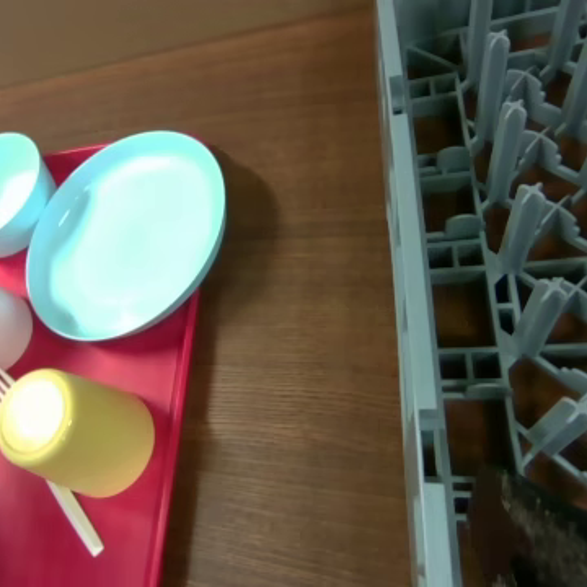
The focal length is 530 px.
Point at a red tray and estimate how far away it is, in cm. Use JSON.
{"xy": [23, 551], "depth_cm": 35.5}
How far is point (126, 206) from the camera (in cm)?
45.0
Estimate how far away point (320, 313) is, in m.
0.361
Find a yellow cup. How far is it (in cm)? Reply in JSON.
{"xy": [75, 424], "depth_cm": 29.3}
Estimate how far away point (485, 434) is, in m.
0.292
